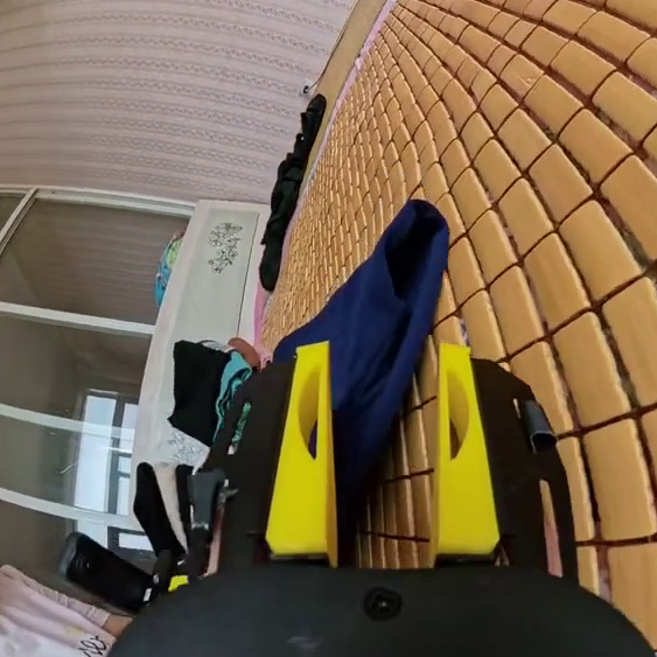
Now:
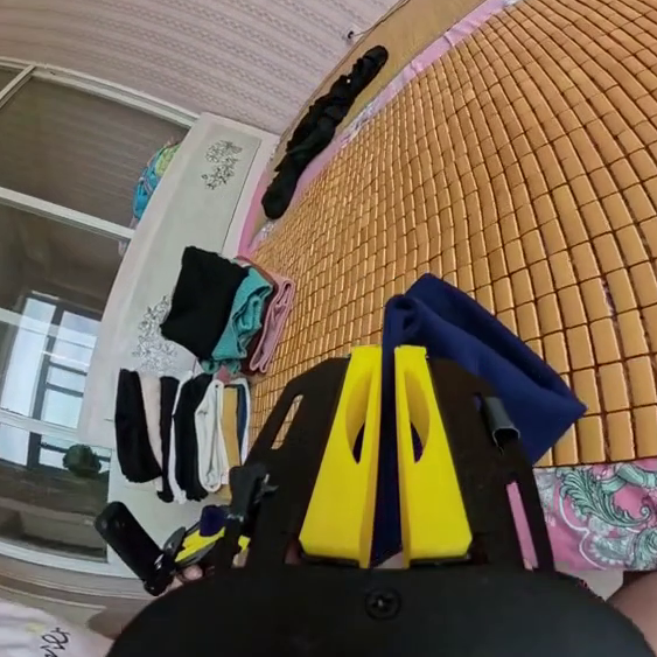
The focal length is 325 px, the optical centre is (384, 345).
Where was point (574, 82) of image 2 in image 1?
[433, 49]
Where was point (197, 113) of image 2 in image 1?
[194, 202]
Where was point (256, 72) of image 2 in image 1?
[233, 152]
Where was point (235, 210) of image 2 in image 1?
[244, 288]
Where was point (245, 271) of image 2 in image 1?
[228, 355]
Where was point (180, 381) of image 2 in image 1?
[195, 466]
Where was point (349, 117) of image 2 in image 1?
[306, 176]
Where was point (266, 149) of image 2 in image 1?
[264, 222]
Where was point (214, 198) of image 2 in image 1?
[222, 281]
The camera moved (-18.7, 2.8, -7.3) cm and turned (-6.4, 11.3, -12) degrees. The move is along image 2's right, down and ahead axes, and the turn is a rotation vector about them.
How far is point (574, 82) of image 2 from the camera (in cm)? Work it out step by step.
Match in image 1: (433, 49)
Lens distortion: too large to triangulate
Estimated depth ~ 30.8 cm
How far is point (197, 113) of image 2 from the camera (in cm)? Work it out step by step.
Match in image 1: (194, 202)
Lens distortion: too large to triangulate
Estimated depth ~ 154.1 cm
